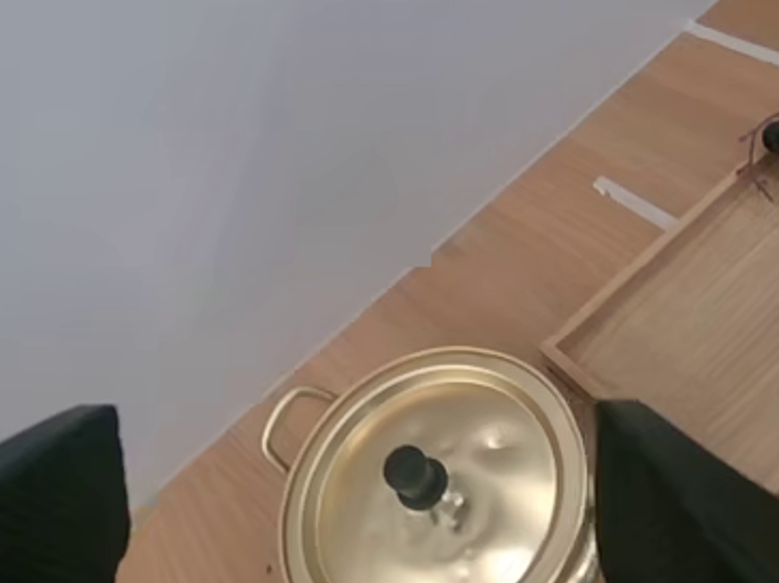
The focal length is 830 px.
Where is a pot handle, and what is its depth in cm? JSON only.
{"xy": [299, 391], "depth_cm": 57.1}
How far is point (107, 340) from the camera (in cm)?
50.8
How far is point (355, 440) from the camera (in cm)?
46.3
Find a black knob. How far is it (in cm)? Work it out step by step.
Location: (415, 477)
Endpoints: (387, 461), (441, 495)
Size in pixels = √((441 - 387)² + (495 - 461)²) = 64 px
True size ≈ 3.3 cm
Distance = focal length · true size / size in pixels = 830 · 3.3 / 64 = 42.8 cm
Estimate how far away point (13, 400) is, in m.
0.490
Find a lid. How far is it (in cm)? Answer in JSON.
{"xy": [434, 520], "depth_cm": 40.8}
